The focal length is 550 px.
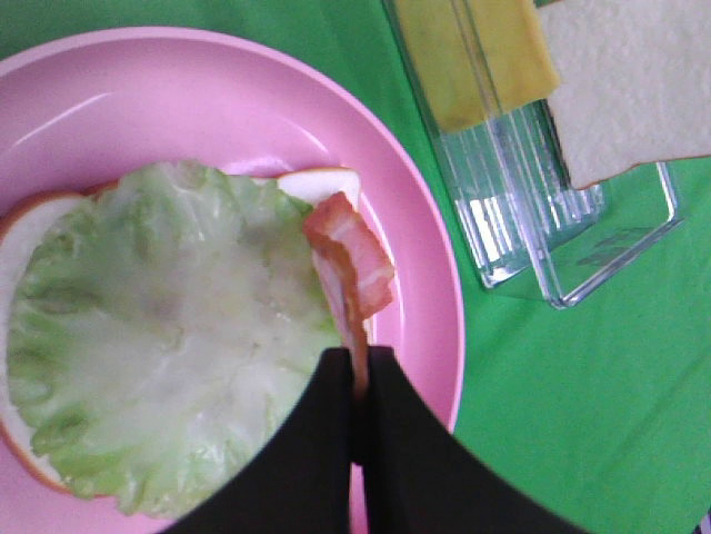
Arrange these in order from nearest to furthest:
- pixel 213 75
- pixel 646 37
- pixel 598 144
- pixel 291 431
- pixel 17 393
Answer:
pixel 291 431
pixel 17 393
pixel 213 75
pixel 646 37
pixel 598 144

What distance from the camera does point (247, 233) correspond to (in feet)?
0.622

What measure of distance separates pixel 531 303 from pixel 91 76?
247mm

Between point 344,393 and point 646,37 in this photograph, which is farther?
point 646,37

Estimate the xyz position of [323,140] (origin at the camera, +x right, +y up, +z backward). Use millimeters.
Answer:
(-12, 41, -222)

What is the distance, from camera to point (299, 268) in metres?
0.197

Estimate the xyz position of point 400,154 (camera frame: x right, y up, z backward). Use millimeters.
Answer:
(20, 37, -226)

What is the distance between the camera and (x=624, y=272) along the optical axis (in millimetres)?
371

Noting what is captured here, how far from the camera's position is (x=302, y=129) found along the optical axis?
0.219 metres

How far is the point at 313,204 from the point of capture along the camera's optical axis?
209mm

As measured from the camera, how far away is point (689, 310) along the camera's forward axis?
0.415 metres

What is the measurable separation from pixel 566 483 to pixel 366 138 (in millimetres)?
234

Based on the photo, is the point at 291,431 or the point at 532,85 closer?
the point at 291,431

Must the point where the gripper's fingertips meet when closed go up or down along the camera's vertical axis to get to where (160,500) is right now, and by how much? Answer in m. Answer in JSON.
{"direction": "down", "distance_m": 0.048}

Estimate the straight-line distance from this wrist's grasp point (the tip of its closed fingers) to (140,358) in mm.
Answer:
78

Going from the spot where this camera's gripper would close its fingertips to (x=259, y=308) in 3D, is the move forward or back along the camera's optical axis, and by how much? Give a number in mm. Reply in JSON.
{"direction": "forward", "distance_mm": 68}

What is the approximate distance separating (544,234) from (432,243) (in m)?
0.120

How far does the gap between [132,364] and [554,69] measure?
0.182 meters

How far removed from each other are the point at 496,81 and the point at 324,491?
0.206 metres

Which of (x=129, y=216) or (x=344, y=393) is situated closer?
(x=344, y=393)

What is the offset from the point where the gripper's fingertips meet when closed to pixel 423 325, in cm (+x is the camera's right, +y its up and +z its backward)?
(3.1, -0.5, -12.1)

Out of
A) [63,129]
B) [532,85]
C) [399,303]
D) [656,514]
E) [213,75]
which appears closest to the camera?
[63,129]

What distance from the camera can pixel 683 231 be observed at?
42.2 cm

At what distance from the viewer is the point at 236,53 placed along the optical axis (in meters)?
0.190

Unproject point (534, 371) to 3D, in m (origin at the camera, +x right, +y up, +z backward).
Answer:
(0.102, -0.072, -0.310)

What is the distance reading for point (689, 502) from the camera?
1.285 ft
